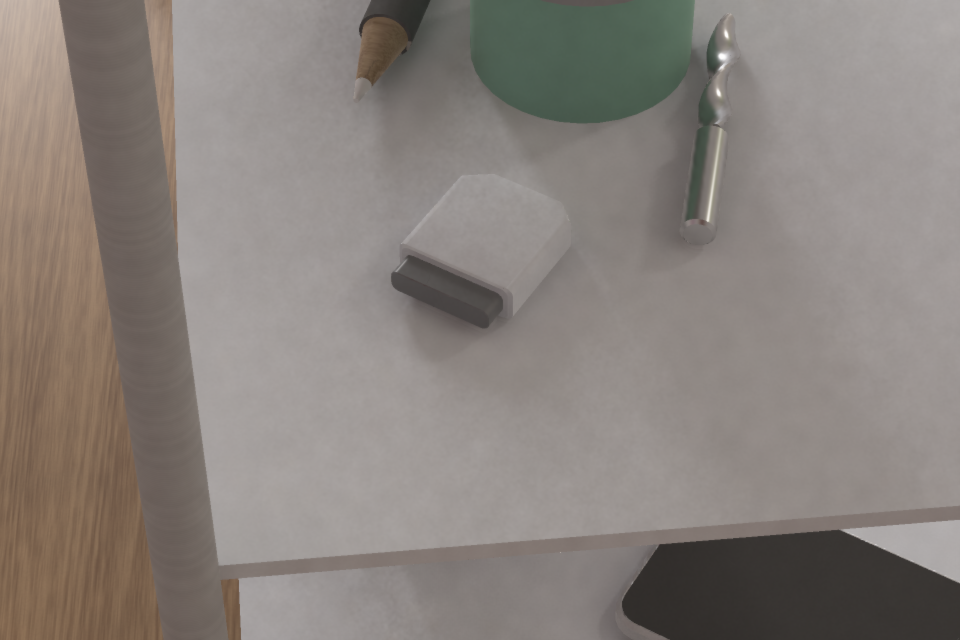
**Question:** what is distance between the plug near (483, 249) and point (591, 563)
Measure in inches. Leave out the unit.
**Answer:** 10.7

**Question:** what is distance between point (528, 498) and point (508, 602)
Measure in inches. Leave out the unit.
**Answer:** 11.2

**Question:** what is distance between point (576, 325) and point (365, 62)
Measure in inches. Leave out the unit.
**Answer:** 4.0

